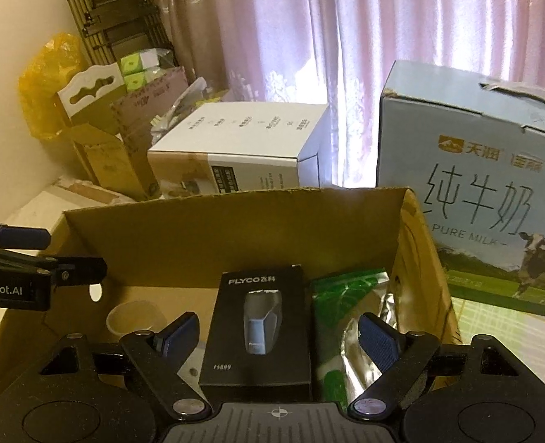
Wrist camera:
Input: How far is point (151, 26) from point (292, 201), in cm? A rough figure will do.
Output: I get 171 centimetres.
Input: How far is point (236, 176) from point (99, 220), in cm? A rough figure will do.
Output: I get 15 centimetres.
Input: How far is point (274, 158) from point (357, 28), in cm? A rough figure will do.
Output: I get 104 centimetres.
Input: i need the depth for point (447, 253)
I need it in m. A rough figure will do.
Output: Around 0.25 metres.
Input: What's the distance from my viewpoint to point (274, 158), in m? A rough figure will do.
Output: The depth is 0.28 metres.
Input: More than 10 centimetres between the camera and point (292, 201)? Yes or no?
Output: yes
